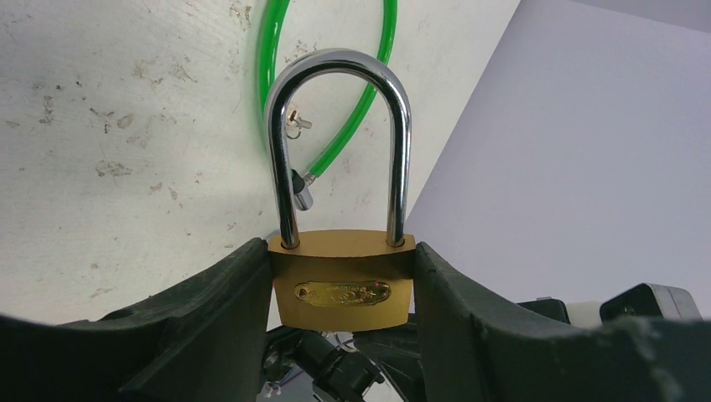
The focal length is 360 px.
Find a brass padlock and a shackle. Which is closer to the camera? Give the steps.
Brass padlock: pixel (341, 270), depth ≈ 13.1 cm
Shackle: pixel (329, 60), depth ≈ 11.1 cm
Depths: 11.1 < 13.1
Closer to the camera: shackle
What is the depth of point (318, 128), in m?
0.38
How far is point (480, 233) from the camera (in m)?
0.79
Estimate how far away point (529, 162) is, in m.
0.75
